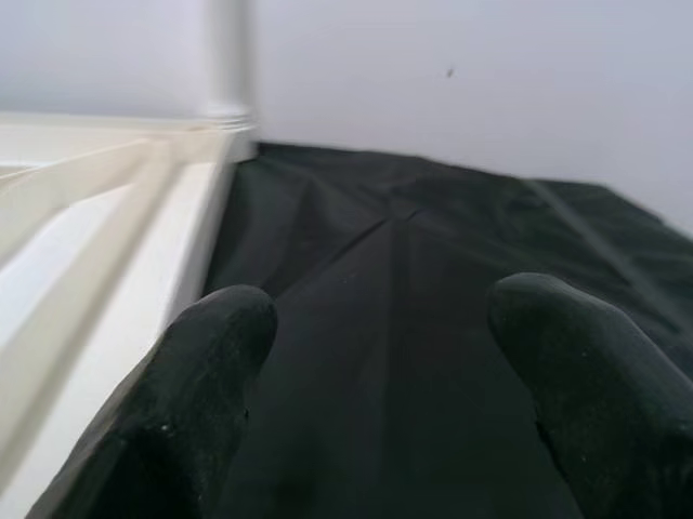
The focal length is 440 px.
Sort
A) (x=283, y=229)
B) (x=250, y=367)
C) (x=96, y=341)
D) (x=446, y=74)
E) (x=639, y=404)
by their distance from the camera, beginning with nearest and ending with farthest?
(x=639, y=404), (x=250, y=367), (x=96, y=341), (x=283, y=229), (x=446, y=74)

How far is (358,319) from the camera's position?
25.2 centimetres

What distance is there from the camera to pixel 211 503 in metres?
0.070

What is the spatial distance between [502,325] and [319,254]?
0.219 metres

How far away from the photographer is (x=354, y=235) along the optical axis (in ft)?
1.098

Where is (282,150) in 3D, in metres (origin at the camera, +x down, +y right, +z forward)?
(-0.114, -0.071, 0.485)

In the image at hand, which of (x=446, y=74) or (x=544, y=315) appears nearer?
(x=544, y=315)

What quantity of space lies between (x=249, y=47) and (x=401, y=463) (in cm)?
41.9

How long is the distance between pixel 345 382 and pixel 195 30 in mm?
370

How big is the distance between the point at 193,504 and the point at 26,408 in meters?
0.147

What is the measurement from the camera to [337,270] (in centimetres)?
29.4

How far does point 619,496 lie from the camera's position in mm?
63

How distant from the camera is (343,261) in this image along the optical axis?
303 millimetres

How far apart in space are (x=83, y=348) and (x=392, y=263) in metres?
0.192

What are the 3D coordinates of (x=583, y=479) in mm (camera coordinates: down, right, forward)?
(36, 38, 69)

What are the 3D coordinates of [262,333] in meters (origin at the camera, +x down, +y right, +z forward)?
(0.017, -0.017, 0.091)

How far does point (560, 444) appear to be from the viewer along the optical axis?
0.075m

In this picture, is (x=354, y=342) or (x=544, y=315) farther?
(x=354, y=342)

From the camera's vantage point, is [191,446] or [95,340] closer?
[191,446]

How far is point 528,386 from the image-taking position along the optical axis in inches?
3.42

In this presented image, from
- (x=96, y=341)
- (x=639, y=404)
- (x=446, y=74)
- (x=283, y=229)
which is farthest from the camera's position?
(x=446, y=74)

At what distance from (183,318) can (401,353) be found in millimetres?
167

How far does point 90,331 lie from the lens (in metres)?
0.209
